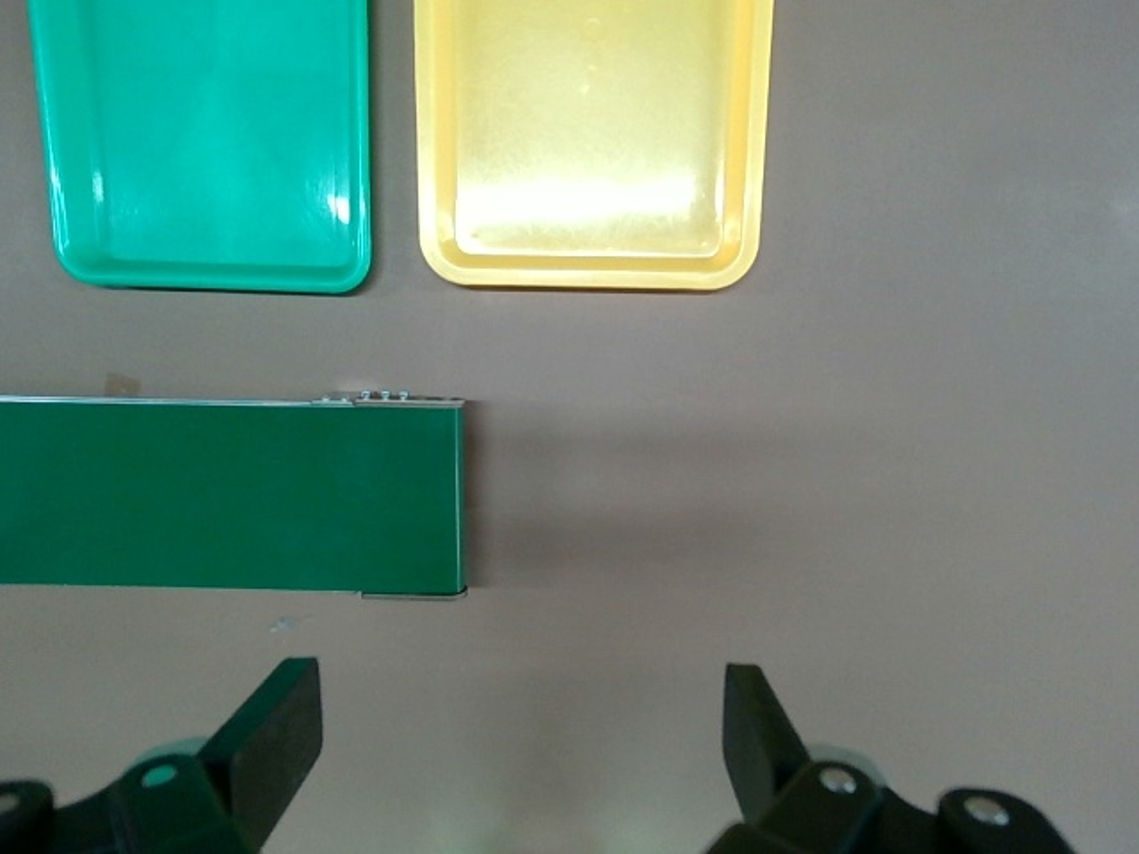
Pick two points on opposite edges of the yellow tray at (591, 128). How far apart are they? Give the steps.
Real size ~ 26.6 cm
Opposite edges: (419, 145), (762, 145)
Size in pixels = 762 - 419 = 343 px
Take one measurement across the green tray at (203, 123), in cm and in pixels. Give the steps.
Real size ~ 24.9 cm
Opposite edges: (45, 146), (367, 146)
Size in pixels = 367 - 45 = 322 px
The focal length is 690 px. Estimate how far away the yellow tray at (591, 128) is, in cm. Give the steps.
Depth = focal length * real size / size in pixels = 690 * 26.6 / 343 = 53.5 cm
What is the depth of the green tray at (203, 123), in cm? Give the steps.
Depth = focal length * real size / size in pixels = 690 * 24.9 / 322 = 53.4 cm
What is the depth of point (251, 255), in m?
0.564
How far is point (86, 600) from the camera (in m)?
0.624
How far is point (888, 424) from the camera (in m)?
0.585
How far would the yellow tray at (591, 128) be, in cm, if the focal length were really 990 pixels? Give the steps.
Depth = focal length * real size / size in pixels = 990 * 26.6 / 343 = 76.8 cm
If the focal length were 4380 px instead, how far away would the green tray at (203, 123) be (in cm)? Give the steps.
Depth = focal length * real size / size in pixels = 4380 * 24.9 / 322 = 338.7 cm
